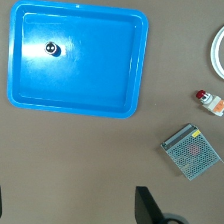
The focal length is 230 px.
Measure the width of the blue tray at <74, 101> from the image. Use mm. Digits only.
337
